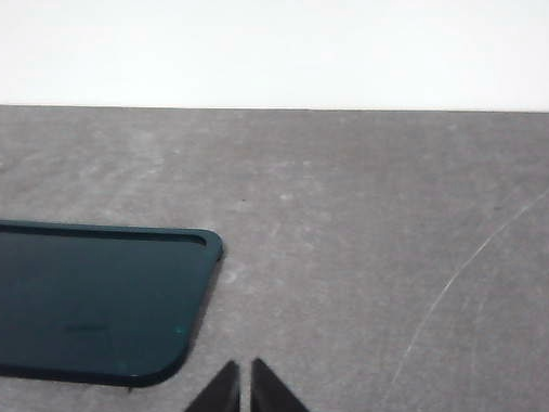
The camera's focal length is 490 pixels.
1. For the dark tray at (51,305), what's the left/right correction for the gripper? Give it in cm. Just the number. Use signs: + is left.
13.1
2. In this picture, how far from the camera is the dark tray at (51,305)? Give it in cm. Just the number.
33.4
